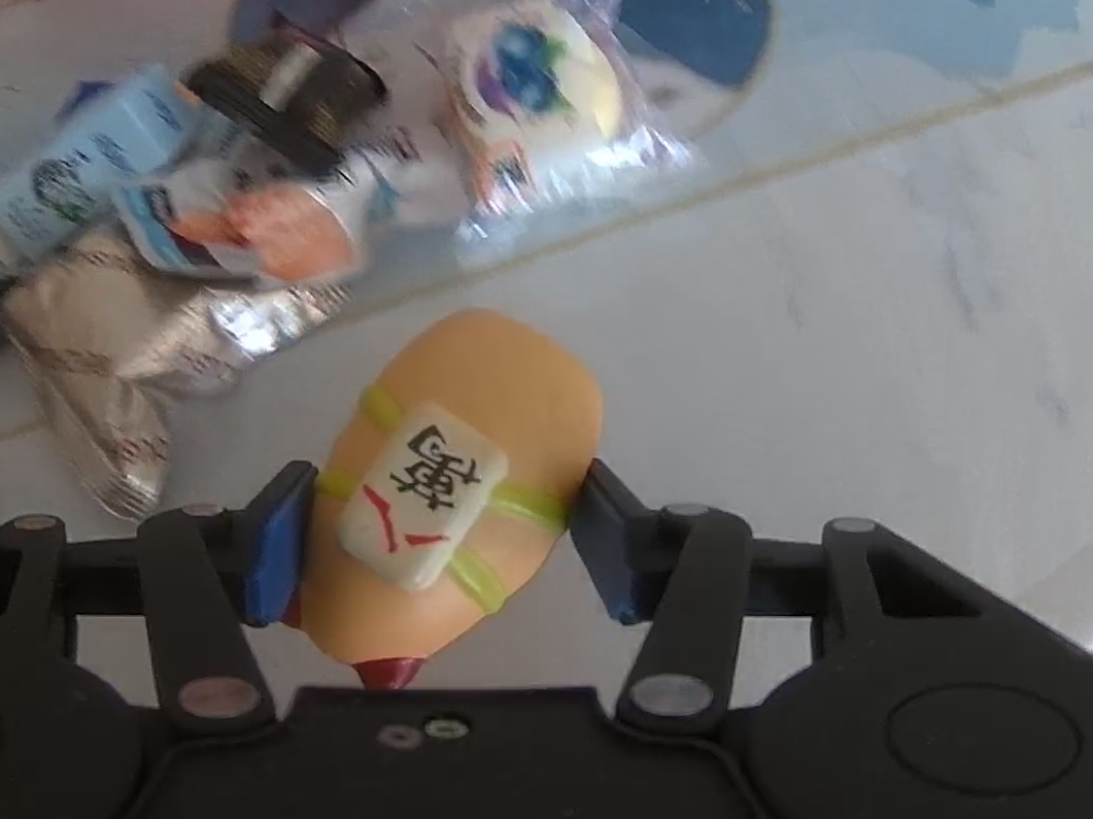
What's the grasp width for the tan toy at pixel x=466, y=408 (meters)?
0.040 meters

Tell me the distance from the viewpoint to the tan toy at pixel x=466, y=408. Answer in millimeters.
122 millimeters

